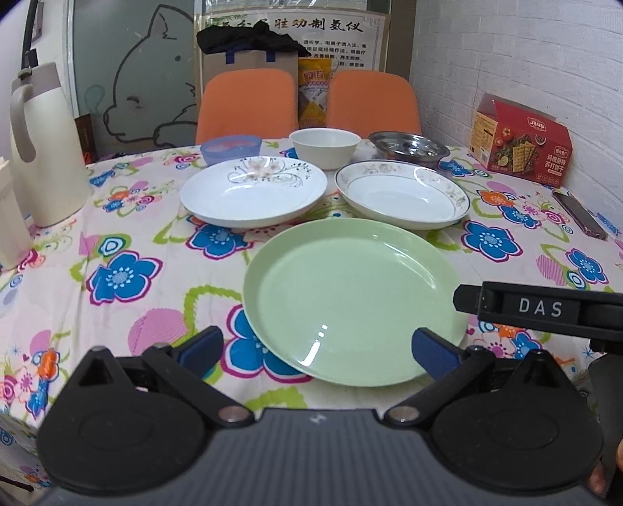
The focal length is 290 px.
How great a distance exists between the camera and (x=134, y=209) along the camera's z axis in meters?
0.349

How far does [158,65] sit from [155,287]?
1543mm

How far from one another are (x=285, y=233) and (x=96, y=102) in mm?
1775

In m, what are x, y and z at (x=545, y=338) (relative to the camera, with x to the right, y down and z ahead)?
(0.208, 0.074, 0.202)

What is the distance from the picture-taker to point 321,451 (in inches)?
1.90

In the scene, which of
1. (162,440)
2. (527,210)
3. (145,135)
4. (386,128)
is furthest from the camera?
(145,135)

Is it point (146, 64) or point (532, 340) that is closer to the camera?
point (532, 340)

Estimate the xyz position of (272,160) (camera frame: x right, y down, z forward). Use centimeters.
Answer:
(-7.3, -14.6, 41.2)

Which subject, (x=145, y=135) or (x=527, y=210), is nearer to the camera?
(x=527, y=210)

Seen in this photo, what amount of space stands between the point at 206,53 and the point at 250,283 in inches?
49.91

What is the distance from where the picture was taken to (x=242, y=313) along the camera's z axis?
222mm

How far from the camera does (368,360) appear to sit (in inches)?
7.66

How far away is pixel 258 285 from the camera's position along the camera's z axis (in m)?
0.239

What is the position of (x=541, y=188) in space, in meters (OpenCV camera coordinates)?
(0.494, -0.157, 0.499)

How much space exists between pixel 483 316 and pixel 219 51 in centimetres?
136.4

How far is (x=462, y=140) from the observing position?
37.45 inches

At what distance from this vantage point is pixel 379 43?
3.832 ft

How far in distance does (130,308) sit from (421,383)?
24.5 centimetres

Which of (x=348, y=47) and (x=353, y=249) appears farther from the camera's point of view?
(x=348, y=47)

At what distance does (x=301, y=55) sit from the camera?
1077mm

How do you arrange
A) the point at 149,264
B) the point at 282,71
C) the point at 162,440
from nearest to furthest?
the point at 162,440 → the point at 149,264 → the point at 282,71

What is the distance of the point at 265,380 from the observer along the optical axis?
17.9 centimetres

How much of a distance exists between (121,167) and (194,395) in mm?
608
